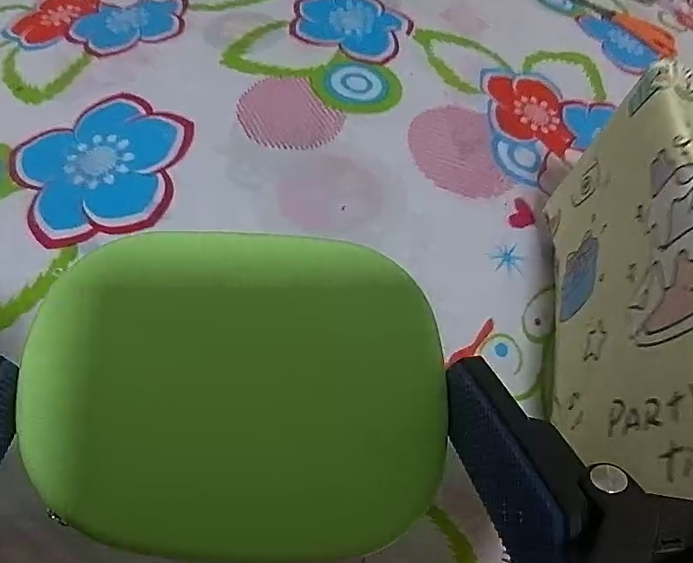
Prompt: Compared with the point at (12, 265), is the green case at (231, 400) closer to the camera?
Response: yes

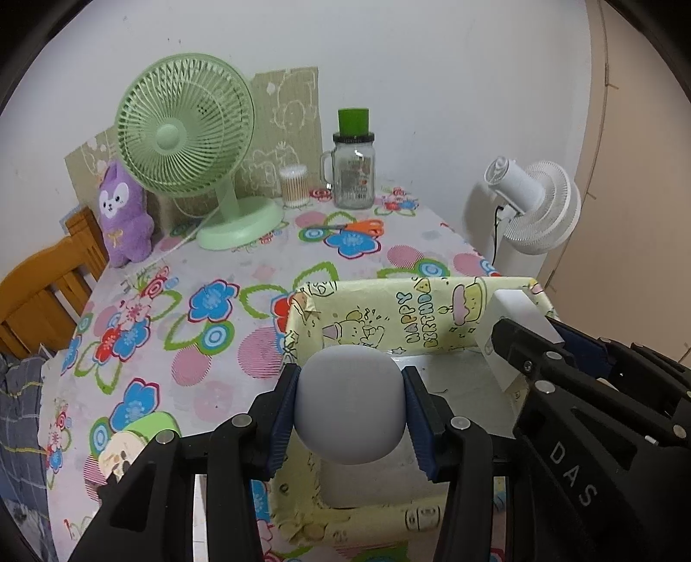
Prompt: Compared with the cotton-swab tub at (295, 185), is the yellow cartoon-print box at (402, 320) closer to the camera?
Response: yes

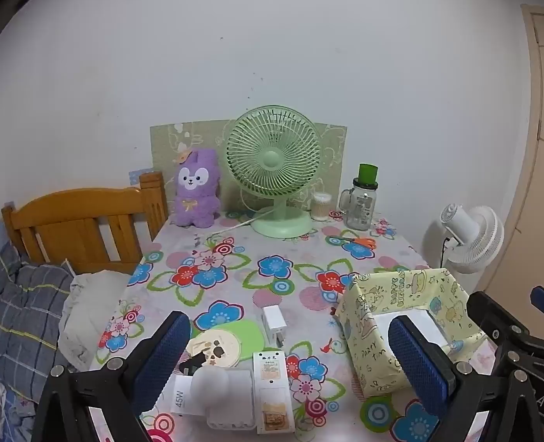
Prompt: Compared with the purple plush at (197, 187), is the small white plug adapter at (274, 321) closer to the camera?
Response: yes

